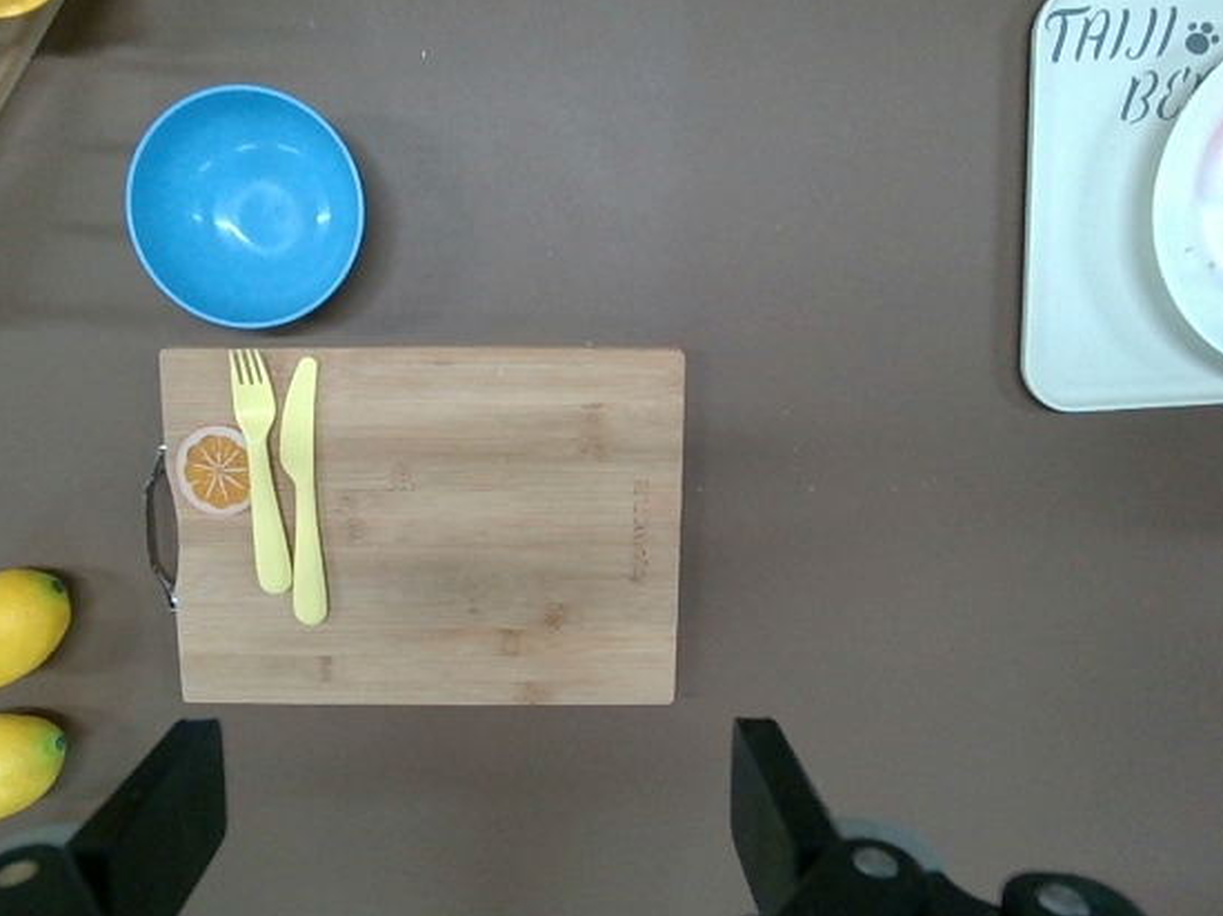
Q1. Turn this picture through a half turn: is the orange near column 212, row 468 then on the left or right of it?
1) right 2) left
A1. 1

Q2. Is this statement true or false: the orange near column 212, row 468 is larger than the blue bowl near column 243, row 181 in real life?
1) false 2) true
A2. 1

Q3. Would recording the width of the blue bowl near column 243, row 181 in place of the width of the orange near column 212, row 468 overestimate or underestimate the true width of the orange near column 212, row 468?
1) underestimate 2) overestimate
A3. 2

